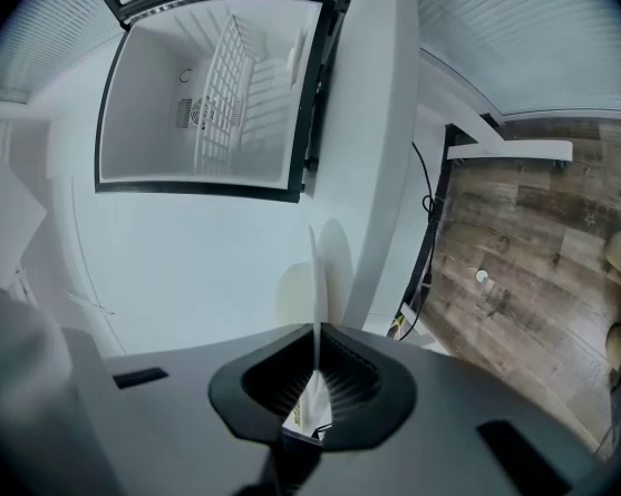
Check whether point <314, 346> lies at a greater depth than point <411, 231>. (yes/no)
no
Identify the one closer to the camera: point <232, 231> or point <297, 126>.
point <297, 126>
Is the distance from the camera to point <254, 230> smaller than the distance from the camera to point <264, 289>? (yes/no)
yes
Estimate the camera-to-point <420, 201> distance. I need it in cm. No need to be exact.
70
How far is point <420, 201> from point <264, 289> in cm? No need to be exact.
86
